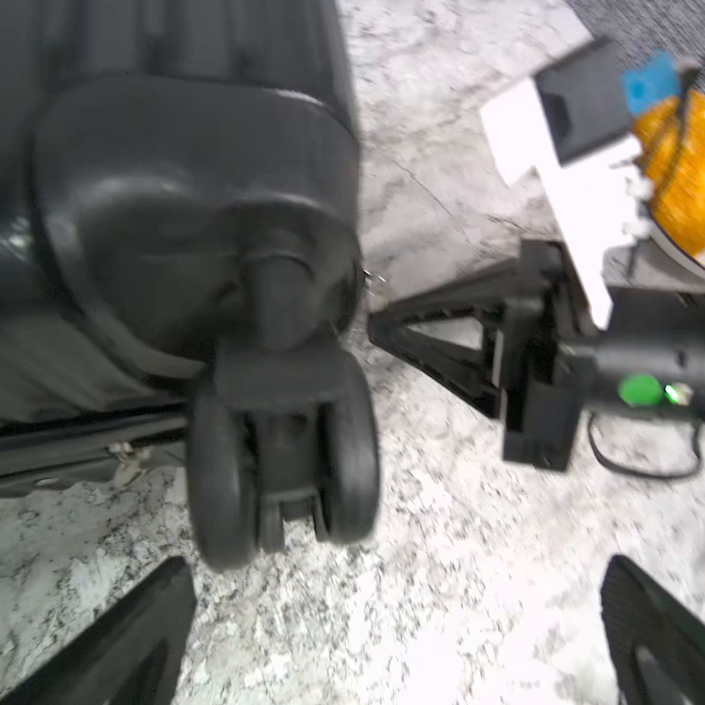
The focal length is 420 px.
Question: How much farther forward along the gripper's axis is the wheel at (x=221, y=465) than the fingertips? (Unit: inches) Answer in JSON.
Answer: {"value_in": 0.3}

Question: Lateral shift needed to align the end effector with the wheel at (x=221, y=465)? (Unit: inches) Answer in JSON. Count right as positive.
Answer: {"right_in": -1.4}

